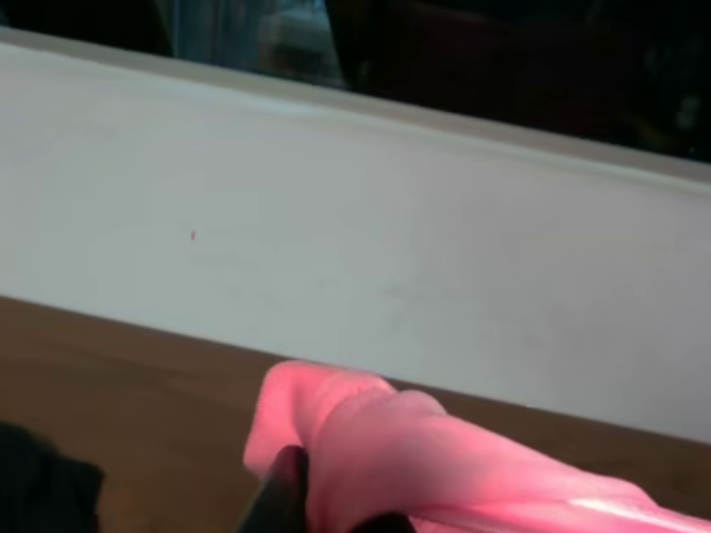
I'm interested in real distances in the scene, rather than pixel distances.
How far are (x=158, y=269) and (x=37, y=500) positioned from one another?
0.34 m

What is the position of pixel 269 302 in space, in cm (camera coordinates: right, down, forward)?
(-12.2, 5.1, 76.1)

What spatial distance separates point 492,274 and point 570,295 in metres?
0.11

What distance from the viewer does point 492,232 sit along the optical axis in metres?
0.69

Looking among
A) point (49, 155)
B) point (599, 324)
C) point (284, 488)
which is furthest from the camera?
point (599, 324)

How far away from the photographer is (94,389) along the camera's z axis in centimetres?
66.9

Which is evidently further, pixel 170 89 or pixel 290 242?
pixel 290 242

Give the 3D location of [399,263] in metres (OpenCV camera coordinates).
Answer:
(0.057, -0.003, 0.718)

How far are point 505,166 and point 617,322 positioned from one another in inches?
10.67

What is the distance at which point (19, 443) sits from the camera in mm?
494

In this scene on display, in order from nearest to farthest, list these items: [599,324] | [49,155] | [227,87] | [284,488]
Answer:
[284,488]
[227,87]
[49,155]
[599,324]

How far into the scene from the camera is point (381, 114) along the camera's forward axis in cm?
64.0

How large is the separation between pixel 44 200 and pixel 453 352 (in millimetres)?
601

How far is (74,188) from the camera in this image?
698 mm

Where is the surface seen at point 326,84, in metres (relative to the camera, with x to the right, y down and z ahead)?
(-0.037, -0.224, 0.675)

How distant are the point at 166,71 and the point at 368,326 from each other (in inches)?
16.46

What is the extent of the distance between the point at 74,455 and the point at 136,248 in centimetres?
28.2

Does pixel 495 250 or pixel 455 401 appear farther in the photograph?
pixel 455 401

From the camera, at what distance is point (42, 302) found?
789 mm

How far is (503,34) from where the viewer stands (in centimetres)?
64.2

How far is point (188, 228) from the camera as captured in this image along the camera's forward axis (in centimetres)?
71.4

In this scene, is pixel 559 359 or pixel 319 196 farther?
pixel 559 359

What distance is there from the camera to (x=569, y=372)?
0.78m
